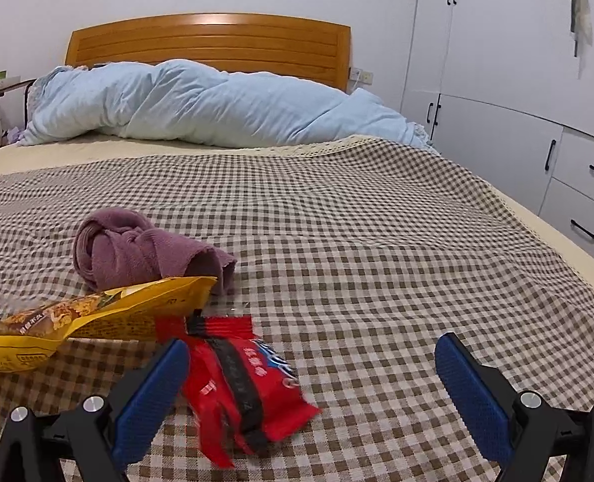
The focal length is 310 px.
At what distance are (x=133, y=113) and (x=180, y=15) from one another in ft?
3.72

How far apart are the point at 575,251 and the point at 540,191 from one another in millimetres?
660

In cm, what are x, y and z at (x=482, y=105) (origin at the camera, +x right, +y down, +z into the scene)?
(84.9, -64.2, 113.8)

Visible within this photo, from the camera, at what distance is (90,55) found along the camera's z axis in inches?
50.61

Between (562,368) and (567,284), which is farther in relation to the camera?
(567,284)

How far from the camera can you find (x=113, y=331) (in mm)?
155

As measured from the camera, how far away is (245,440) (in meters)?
0.13

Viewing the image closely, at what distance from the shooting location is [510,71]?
3.010 feet

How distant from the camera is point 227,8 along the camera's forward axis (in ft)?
4.60

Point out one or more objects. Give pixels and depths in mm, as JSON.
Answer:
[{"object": "red snack wrapper", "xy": [244, 388], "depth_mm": 136}, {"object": "wooden headboard", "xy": [209, 39], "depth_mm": 1430}, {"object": "towel", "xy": [134, 253], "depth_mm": 205}, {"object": "yellow bag", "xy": [64, 323], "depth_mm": 135}, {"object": "light blue duvet", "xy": [194, 104], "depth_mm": 651}, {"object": "bedspread", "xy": [365, 229], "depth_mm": 368}]

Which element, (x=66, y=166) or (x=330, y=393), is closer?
(x=330, y=393)

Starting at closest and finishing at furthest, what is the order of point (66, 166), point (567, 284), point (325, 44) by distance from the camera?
point (567, 284)
point (66, 166)
point (325, 44)

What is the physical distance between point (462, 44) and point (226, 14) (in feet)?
4.26

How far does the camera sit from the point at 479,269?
28.8 cm

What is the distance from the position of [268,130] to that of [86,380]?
63.6 cm

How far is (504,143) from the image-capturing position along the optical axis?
1.03 meters

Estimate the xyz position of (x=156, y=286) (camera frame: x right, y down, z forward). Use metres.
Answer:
(-0.081, 0.026, 0.163)

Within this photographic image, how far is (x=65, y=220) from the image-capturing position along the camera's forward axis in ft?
1.01
